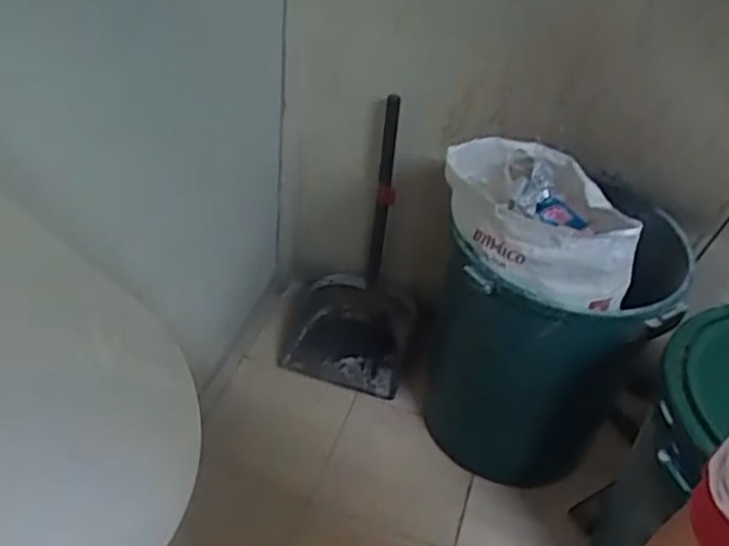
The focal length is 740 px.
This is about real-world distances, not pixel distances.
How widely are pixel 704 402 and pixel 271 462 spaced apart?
81.8 centimetres

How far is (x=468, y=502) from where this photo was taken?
4.779 ft

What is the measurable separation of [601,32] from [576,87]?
4.16 inches

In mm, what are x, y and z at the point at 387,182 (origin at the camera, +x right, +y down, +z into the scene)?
(49, -194, 1574)

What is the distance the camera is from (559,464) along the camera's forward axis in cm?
149.6

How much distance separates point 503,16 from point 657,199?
1.502 ft

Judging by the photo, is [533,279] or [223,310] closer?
[533,279]

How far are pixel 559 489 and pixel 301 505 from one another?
1.702ft

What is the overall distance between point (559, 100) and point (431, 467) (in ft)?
2.488

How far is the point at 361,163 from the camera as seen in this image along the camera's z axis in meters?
1.579

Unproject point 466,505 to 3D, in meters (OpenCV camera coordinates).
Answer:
(0.201, 0.457, 1.451)

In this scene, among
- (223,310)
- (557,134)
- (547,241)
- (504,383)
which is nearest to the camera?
(547,241)

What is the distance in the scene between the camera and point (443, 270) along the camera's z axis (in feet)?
5.505

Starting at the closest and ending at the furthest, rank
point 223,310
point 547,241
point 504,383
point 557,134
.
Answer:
1. point 547,241
2. point 504,383
3. point 557,134
4. point 223,310

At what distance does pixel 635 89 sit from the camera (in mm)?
1332

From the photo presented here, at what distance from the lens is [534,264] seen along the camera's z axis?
1118 mm

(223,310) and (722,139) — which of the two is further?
(223,310)

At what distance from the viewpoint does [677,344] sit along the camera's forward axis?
1.082 meters

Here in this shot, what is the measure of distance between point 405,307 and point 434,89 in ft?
1.611

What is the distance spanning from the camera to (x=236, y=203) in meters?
1.447

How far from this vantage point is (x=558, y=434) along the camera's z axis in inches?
56.33

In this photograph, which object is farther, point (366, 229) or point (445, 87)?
point (366, 229)

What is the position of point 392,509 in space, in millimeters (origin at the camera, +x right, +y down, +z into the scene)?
(55, 459, 1430)
